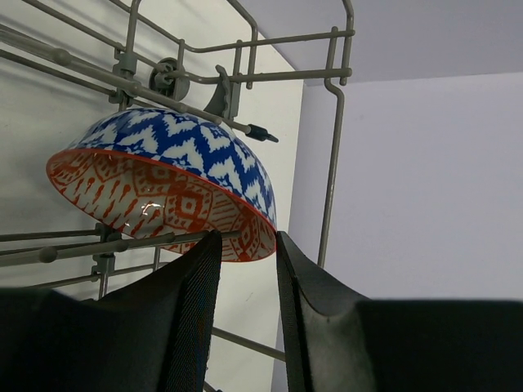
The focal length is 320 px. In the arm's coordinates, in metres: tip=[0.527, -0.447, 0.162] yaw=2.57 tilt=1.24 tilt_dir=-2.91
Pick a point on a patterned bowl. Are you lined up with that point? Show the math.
Patterned bowl: at (172, 180)
Spot straight below the gripper: (109, 217)
Gap right in the picture: about 0.032 m
Gap up in the picture: about 0.021 m
Picture right, in the arm's axes = (cos(yaw), sin(yaw)) = (cos(2.57), sin(2.57)) = (-0.841, 0.541)
Picture up, in the arm's axes = (-sin(yaw), cos(yaw)) = (-0.541, -0.841)
Move = gap right * picture right + gap up * picture up = 0.032 * (-0.841, 0.541) + 0.021 * (-0.541, -0.841) = (-0.038, 0.000) m
Goal = tip + move = (0.527, -0.447) + (-0.038, 0.000) = (0.489, -0.447) m
Length of the move = sqrt((-0.038)^2 + 0.000^2) = 0.038 m
Lined up (within 0.02 m)? 0.038 >= 0.02, so no
